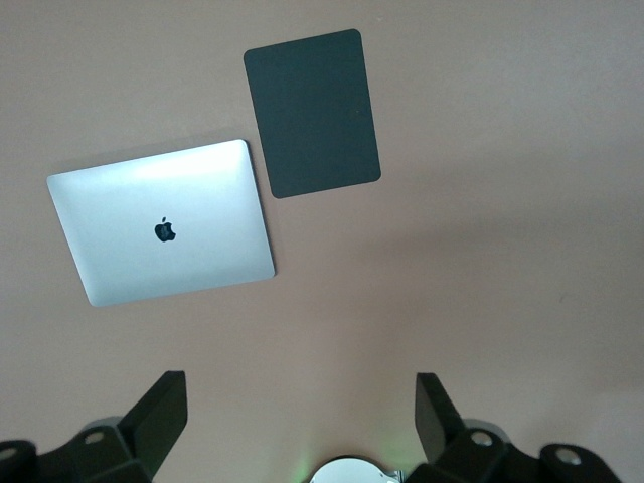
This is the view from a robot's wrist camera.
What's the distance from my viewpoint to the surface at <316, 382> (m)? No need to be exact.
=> 0.66
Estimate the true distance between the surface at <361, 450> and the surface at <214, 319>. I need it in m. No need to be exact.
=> 0.35
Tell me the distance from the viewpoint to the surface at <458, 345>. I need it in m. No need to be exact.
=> 0.64
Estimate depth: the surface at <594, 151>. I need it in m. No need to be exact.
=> 0.57
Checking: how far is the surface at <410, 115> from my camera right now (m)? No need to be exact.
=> 0.55
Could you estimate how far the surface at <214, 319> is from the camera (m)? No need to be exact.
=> 0.63
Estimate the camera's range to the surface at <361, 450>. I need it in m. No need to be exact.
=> 0.70
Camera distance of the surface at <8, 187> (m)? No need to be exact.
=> 0.58
